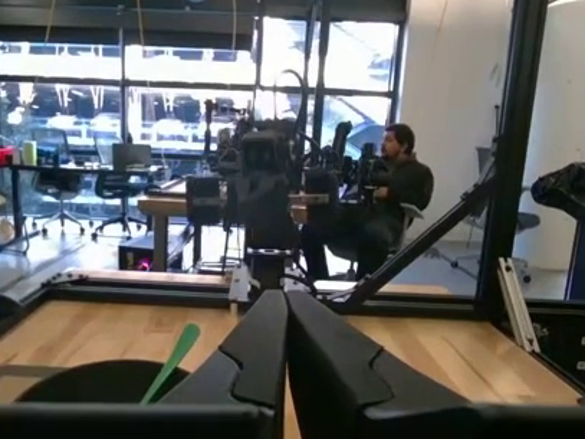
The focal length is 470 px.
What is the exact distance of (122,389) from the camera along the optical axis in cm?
39.0

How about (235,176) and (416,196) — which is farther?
(416,196)

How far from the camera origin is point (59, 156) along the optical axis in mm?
3942

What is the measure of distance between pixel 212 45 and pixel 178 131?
0.831 meters

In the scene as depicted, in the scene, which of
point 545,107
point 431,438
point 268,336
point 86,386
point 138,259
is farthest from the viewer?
point 545,107

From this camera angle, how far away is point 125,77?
4177 mm

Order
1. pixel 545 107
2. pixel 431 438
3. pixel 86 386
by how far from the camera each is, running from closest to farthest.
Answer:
1. pixel 431 438
2. pixel 86 386
3. pixel 545 107

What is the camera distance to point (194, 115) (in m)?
4.234

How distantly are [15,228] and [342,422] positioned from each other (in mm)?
4574

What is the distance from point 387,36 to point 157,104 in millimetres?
2160

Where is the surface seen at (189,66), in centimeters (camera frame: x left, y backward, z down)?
(95.5, -422.0, -139.4)

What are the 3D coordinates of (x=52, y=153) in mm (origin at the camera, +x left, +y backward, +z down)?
(2141, -3958, -592)

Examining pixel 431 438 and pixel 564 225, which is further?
pixel 564 225

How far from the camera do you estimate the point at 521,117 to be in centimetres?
72.8

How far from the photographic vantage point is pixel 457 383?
0.565 metres

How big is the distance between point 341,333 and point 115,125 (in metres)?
4.548

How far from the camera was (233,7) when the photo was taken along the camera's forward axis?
162.38 inches

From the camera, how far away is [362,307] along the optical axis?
0.767 metres

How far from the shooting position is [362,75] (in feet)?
14.191

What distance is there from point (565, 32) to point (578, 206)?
11.716ft

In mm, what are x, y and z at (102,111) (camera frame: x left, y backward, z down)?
(1771, -4199, -1005)

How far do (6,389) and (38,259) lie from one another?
149.88 inches

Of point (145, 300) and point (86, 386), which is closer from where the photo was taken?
point (86, 386)
